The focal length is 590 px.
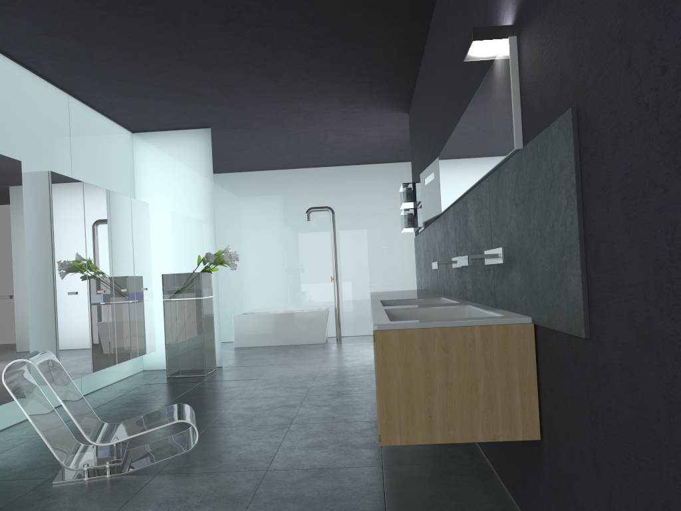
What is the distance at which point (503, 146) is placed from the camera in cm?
297

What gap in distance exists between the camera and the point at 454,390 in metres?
2.70

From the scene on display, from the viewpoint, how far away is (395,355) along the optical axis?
2.71 metres

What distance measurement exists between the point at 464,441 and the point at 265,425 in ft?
9.93

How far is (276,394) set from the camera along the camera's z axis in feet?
22.4

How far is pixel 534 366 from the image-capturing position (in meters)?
2.68

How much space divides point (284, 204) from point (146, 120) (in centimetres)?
473

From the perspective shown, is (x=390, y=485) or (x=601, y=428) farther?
(x=390, y=485)

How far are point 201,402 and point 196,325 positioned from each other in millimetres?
2101

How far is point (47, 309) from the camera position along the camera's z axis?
20.0 feet

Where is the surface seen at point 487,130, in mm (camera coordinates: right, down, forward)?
(830, -778, 3321)

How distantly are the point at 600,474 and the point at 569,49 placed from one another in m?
1.48

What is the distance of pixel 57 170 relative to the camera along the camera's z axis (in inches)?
276

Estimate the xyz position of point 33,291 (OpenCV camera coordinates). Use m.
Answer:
(-3.18, 0.24, 6.11)

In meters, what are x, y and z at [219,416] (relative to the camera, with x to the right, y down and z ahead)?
(-1.20, 1.46, 5.82)

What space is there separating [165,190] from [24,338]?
427cm

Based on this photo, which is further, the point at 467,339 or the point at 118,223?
the point at 118,223

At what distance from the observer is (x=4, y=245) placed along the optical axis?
17.3 feet

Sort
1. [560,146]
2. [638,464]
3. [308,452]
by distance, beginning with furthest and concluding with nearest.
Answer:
[308,452] > [560,146] > [638,464]

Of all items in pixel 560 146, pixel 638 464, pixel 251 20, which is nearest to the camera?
pixel 638 464

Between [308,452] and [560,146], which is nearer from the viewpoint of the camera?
[560,146]

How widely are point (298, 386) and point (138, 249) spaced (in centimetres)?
313

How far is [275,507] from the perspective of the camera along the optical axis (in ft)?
11.2
